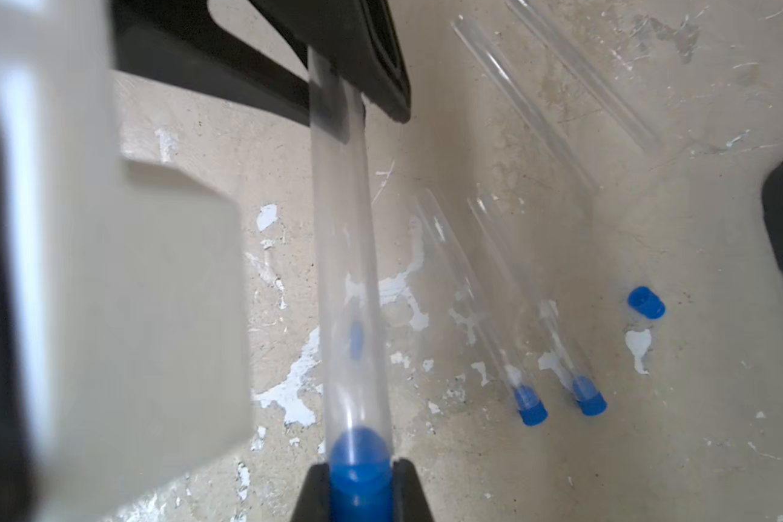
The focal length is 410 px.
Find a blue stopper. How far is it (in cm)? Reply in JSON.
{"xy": [358, 458], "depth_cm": 8.3}
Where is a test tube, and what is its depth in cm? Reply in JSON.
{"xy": [439, 231], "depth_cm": 27.7}
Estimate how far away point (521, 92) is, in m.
0.292
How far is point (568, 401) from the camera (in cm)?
28.2
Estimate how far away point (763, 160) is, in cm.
31.7
